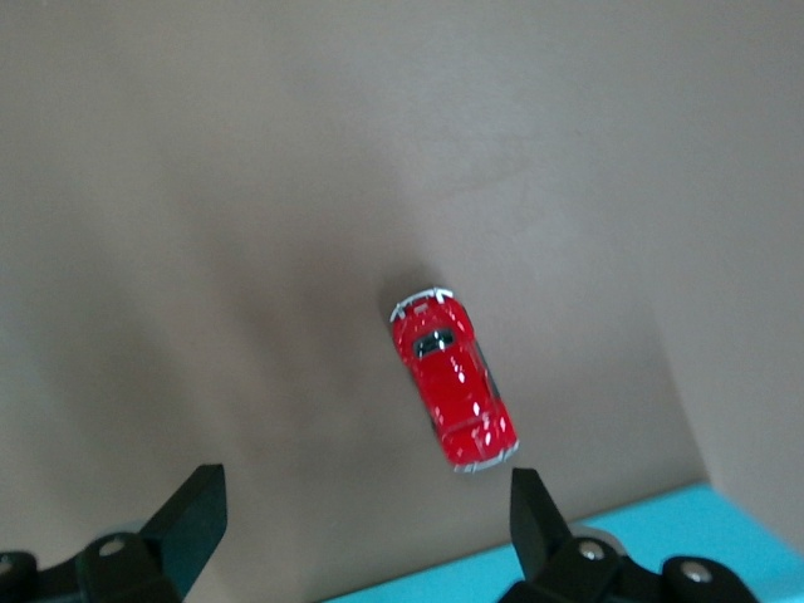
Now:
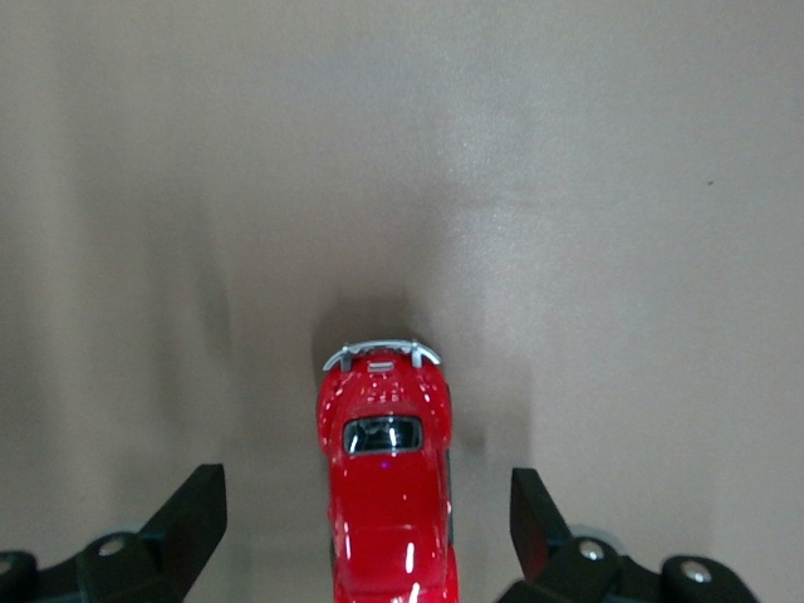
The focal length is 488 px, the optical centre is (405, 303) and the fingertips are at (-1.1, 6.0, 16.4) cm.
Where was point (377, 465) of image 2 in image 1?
[436, 360]
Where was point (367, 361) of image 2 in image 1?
[412, 307]
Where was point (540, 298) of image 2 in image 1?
[502, 240]
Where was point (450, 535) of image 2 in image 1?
[493, 389]
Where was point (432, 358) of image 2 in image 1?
[448, 294]
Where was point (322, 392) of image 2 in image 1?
[394, 334]
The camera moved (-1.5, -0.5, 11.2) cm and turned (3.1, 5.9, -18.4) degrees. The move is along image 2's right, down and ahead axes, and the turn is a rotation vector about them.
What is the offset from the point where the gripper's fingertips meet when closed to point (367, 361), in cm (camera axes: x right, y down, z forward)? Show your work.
Match in image 1: (412, 307)
Lens distortion: small
Corrected for the turn = (412, 307) rotated by (-3.1, -5.9, 18.4) degrees = (357, 327)
Shift in y = 327 - 361 = -34 px
Pixels from centre = 327 - 303 = 24 px
Depth = (focal length * move down - pixels from centre * move ahead) / shift = (488 * (-0.5) - 24 * 11.2) / (-34) = (-244 - 268.8) / (-34) = -512.8 / (-34) = 15.1 cm
Right of the camera = (x - centre x) * depth / focal length = (367 - 405) * 15.1 / 488 = -1.2 cm
Down from the camera = (y - centre y) * depth / focal length = (361 - 303) * 15.1 / 488 = 1.8 cm
From the fingertips = (right, down, depth) - fingertips = (-1.2, 1.8, 15.1) - (-1.1, 6.0, 16.4) = (-0.1, -4.2, -1.3) cm
If I closed now, would that point be between the fingertips? no
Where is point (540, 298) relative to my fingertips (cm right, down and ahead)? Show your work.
Match in image 1: (502, 240)
Lens distortion: small
Corrected for the turn = (502, 240) rotated by (-3.1, -5.9, 18.4) degrees = (462, 292)
Shift in x = 462 - 540 = -78 px
Pixels from centre = 462 - 405 = 57 px
Depth = (focal length * move right - pixels from centre * move ahead) / shift = (488 * (-1.5) - 57 * 11.2) / (-78) = (-732 - 638.4) / (-78) = -1370.4 / (-78) = 17.6 cm
Right of the camera = (x - centre x) * depth / focal length = (540 - 405) * 17.6 / 488 = 4.9 cm
Down from the camera = (y - centre y) * depth / focal length = (298 - 303) * 17.6 / 488 = -0.2 cm
From the fingertips = (right, down, depth) - fingertips = (4.9, -0.2, 17.6) - (-1.1, 6.0, 16.4) = (6.0, -6.2, 1.2) cm
If I closed now, would that point be between the fingertips? no
